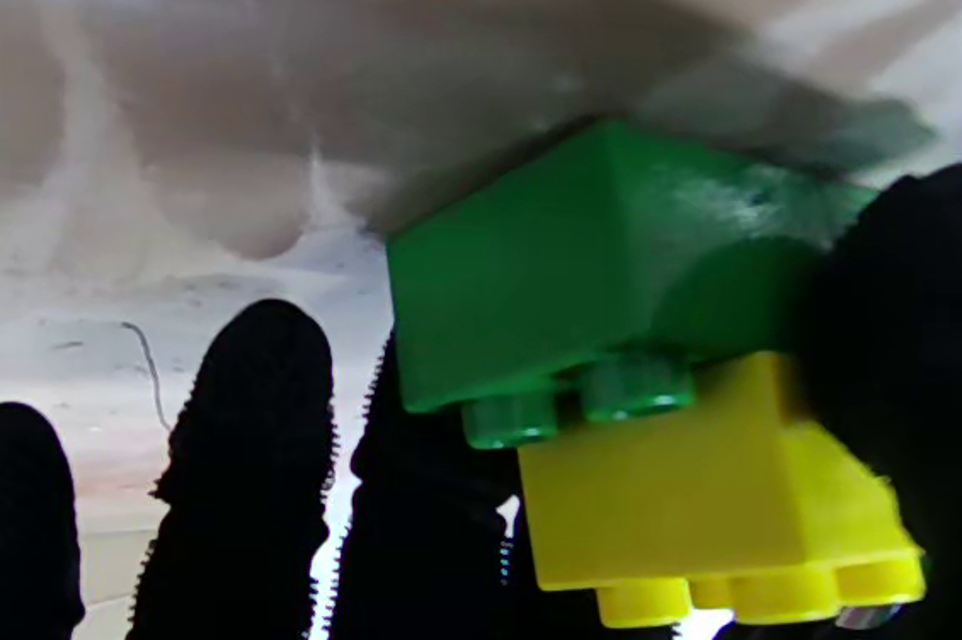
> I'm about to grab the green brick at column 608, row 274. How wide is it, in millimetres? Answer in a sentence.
For the green brick at column 608, row 274, the width is 23 mm.
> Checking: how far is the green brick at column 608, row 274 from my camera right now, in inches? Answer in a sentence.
The z-distance from the camera to the green brick at column 608, row 274 is 2.9 in.
